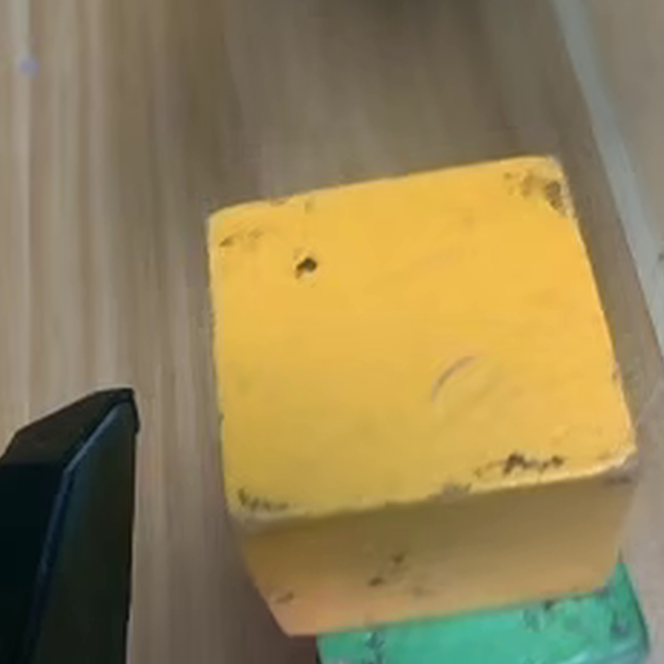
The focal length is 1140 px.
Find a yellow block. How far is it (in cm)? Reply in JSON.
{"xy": [426, 435], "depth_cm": 11.0}
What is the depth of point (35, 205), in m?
0.28
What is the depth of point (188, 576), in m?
0.23
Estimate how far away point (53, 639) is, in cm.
8.7
